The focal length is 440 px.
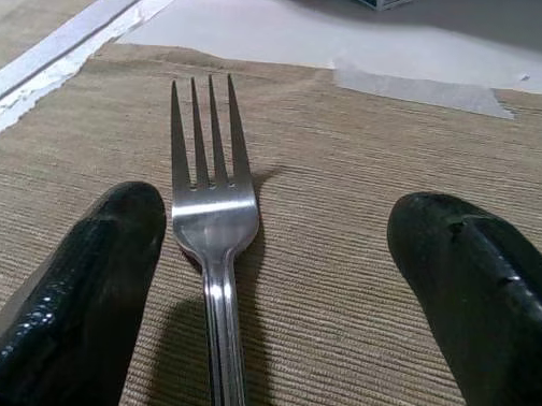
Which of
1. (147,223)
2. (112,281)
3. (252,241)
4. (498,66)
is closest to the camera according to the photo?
(112,281)

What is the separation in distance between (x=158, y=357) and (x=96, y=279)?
0.133 ft

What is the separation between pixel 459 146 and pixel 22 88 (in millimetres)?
187

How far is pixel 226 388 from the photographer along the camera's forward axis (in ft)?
0.300

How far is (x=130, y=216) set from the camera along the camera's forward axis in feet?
0.274

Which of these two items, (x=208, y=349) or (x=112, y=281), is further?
(x=208, y=349)

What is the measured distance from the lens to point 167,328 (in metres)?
0.103

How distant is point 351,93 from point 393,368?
0.115 metres

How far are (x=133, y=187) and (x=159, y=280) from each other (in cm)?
3.0

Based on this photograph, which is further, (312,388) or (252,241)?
(252,241)

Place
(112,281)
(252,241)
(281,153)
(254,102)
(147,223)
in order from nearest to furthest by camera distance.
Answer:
(112,281) → (147,223) → (252,241) → (281,153) → (254,102)

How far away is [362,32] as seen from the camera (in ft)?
0.736

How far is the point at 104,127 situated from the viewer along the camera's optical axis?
0.535 feet

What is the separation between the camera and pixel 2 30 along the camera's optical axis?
0.769 feet

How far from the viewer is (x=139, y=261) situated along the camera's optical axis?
0.279ft

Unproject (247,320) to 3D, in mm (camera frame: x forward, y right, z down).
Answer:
(105, -6, 28)

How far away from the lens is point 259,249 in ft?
0.394

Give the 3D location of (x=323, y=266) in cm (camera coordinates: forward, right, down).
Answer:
(11.6, 1.3, 1.7)

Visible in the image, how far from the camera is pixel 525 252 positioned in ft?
0.231

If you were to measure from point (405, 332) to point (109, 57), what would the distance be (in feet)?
0.608

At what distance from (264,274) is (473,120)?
0.104 meters

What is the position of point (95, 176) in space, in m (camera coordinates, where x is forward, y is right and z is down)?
(0.142, -0.060, -0.009)

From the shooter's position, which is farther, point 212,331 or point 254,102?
point 254,102
